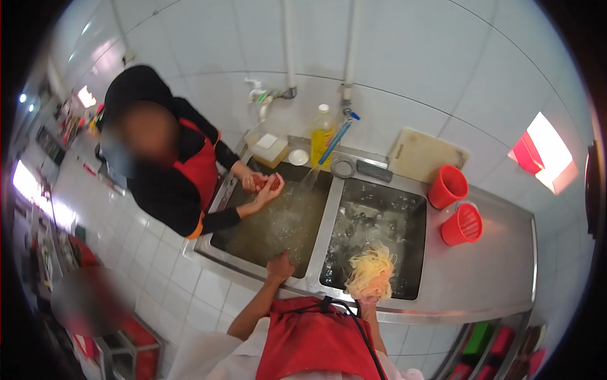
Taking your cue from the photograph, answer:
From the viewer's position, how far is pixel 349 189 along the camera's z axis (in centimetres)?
100.1

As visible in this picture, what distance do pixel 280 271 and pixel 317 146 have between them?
18.71 inches

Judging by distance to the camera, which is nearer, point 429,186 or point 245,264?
point 245,264

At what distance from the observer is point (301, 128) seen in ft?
2.736

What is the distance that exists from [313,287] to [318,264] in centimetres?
8.4

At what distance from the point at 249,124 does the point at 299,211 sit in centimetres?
49.5

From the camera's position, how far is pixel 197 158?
1.783ft

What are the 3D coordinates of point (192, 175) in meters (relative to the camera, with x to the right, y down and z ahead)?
(-0.350, -0.044, 0.538)

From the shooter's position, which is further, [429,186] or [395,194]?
[395,194]

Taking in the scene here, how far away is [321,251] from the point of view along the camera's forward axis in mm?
670

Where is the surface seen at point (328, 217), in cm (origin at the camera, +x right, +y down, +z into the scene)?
(9.4, 10.4, 73.1)

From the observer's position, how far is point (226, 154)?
73.3 centimetres

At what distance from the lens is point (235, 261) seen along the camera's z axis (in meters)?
0.648

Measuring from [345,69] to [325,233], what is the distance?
0.584 m

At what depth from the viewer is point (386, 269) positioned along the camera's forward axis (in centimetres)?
51.9

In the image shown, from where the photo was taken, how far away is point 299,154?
33.55 inches

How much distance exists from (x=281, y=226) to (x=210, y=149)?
466mm

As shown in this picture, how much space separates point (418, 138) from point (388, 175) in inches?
8.57

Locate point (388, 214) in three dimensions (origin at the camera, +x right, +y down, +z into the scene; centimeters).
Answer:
(42.2, 12.4, 89.9)

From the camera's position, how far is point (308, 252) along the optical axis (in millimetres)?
839
